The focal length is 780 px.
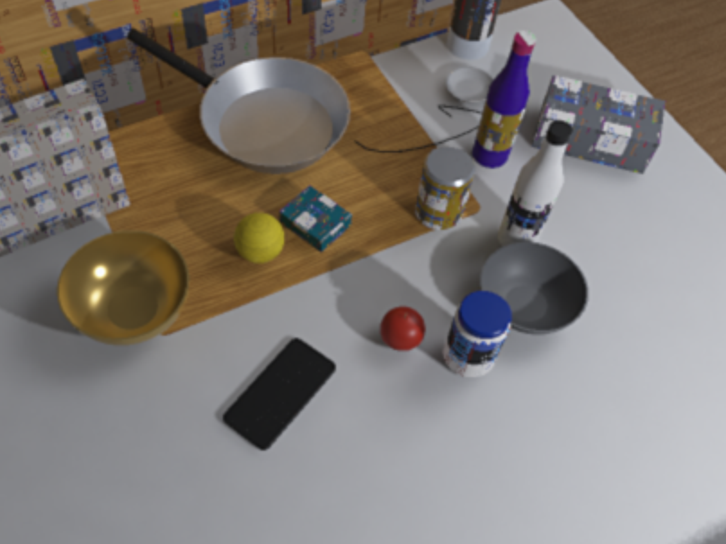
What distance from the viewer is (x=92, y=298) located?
3.525 feet

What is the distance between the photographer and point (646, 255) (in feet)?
3.924

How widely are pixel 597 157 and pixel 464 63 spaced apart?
0.974 ft

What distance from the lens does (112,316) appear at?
107.1 cm

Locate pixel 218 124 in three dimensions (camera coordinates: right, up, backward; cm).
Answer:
(-23.9, 24.1, -128.2)

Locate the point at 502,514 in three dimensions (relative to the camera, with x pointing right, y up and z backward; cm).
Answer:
(17.3, -30.2, -95.7)

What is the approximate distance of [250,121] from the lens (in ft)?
4.247

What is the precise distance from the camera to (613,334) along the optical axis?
111.4 cm

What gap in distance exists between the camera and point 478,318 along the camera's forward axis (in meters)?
0.974

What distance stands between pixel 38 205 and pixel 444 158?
0.581 m

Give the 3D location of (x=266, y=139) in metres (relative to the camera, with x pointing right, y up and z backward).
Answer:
(-0.158, 0.216, -1.275)

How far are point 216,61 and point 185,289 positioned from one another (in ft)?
2.626

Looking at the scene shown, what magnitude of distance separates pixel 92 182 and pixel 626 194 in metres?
0.819

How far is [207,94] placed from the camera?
1.268m

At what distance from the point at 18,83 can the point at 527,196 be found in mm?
997

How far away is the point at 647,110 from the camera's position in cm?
126.8

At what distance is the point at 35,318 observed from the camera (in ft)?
3.498
